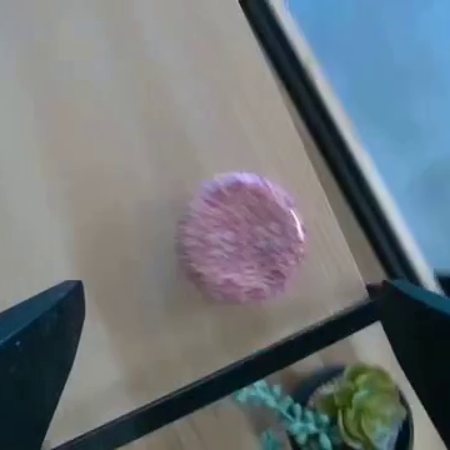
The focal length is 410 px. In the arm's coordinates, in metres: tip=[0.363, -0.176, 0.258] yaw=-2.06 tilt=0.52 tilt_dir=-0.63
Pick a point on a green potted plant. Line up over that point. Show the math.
Green potted plant: pixel (345, 411)
Going straight down, the gripper lands at: (211, 291)
Gap right in the picture ≈ 0.108 m
Gap up in the picture ≈ -0.088 m
Picture right, in the arm's axes = (cos(yaw), sin(yaw)) = (cos(-2.06), sin(-2.06)) = (-0.470, -0.883)
Picture up, in the arm's axes = (-sin(yaw), cos(yaw)) = (0.883, -0.470)
Move = gap right · picture right + gap up · picture up = 0.108 · (-0.470, -0.883) + (-0.088) · (0.883, -0.470) = (-0.128, -0.054) m
Goal = tip + move = (0.363, -0.176) + (-0.128, -0.054) = (0.235, -0.230) m
Length of the move = √((-0.128)² + (-0.054)²) = 0.139 m
Lined up before the move (within 0.02 m)? 0.139 ≥ 0.02, so no
